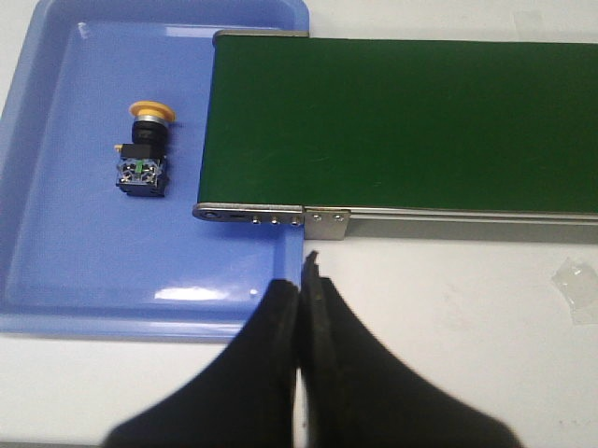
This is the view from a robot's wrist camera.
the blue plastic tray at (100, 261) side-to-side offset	Left by 15.8 cm
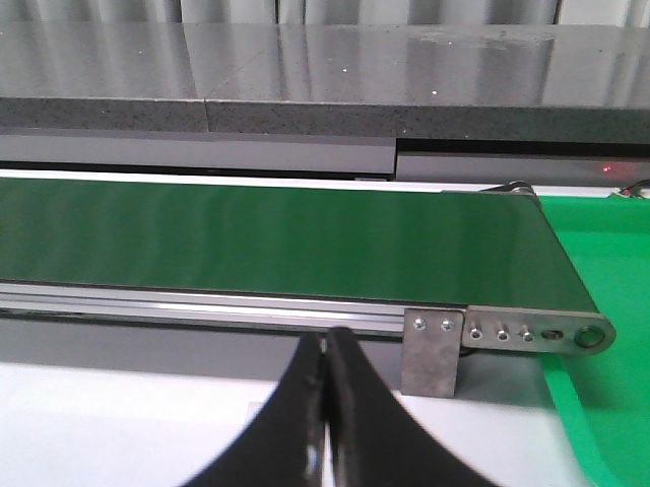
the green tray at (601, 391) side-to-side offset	Right by 17.3 cm
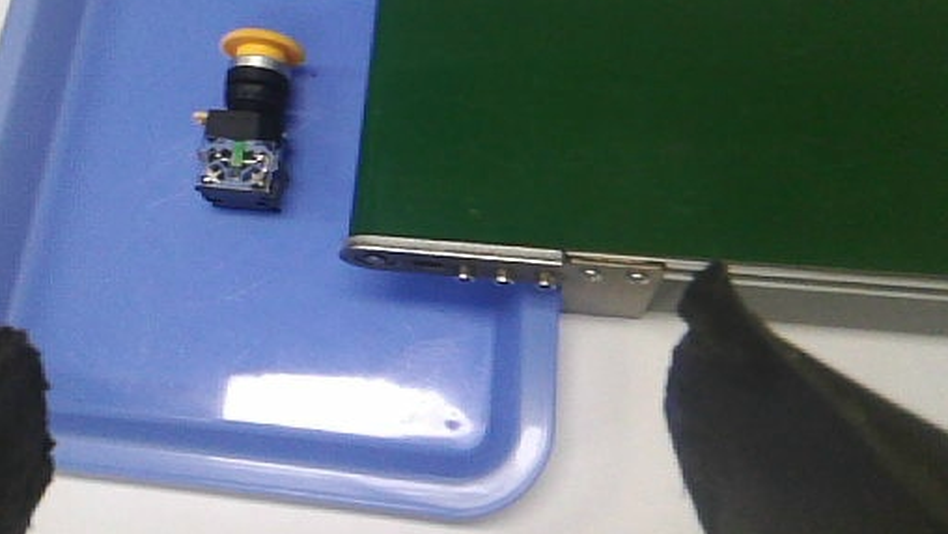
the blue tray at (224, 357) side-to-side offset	Left by 5.1 cm
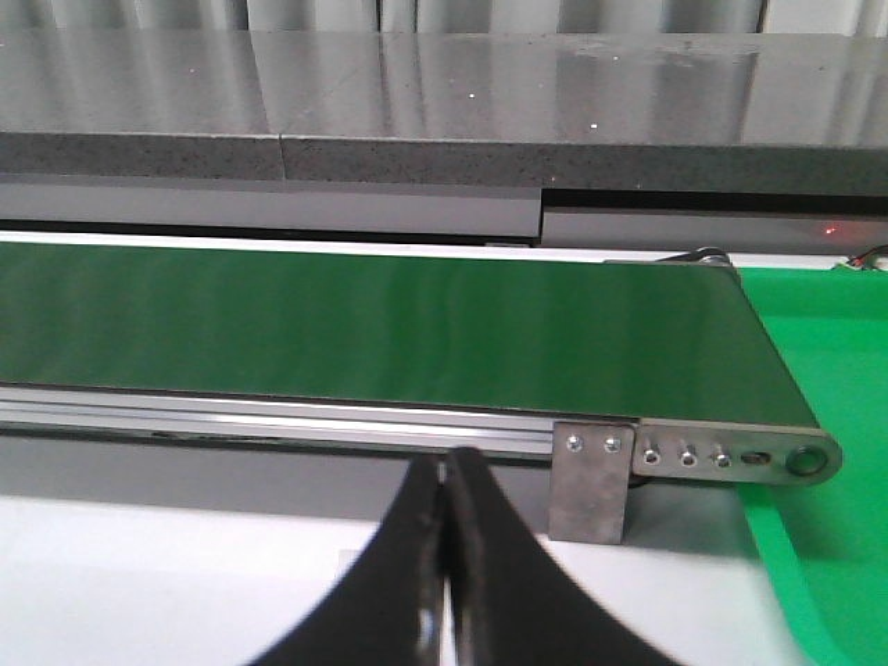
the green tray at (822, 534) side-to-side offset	Right by 17.2 cm
